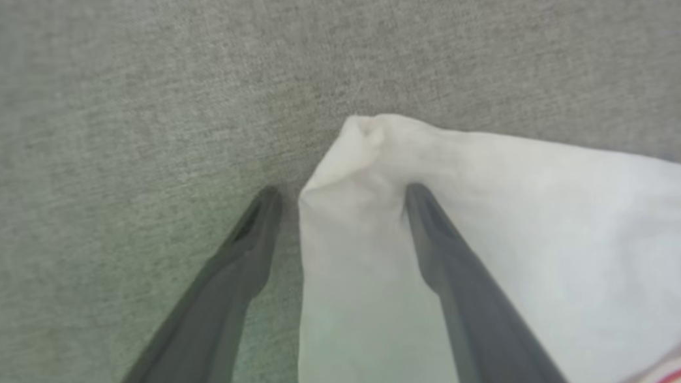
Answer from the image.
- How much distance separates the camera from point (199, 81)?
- about 9.6 cm
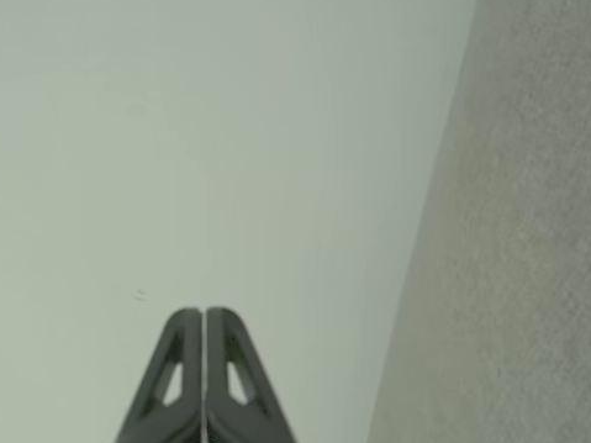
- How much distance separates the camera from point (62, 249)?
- about 61.8 cm
